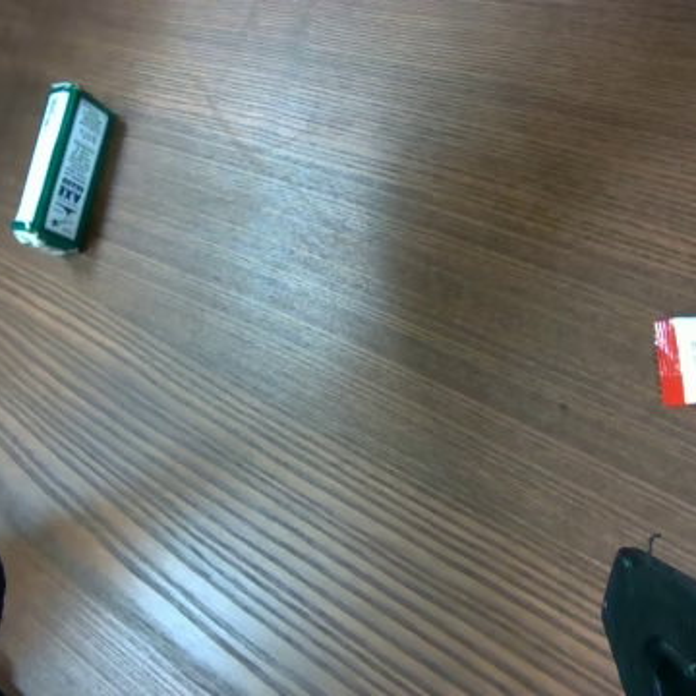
| fingertip-to-small green box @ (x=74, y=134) displacement | 14.1 cm left, 3.1 cm up, 32.5 cm forward |
